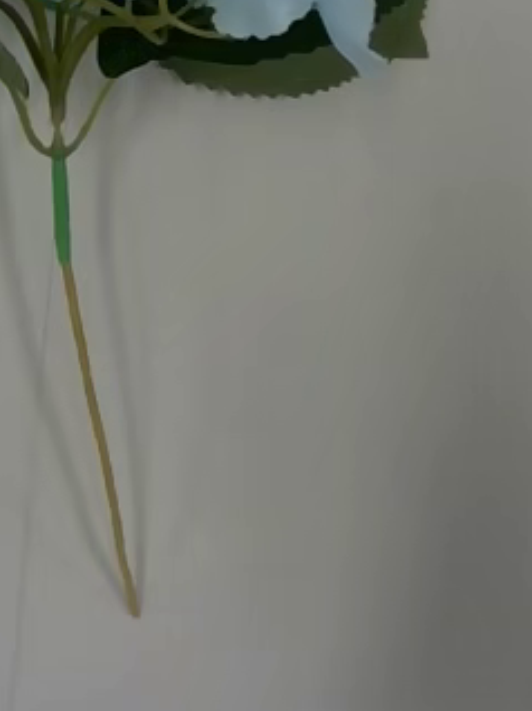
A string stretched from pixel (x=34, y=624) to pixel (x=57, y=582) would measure 17 mm.
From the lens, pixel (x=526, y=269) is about 319 mm away.
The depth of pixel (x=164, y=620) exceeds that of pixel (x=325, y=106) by 53 mm.
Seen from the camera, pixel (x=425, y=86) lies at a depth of 280 mm.
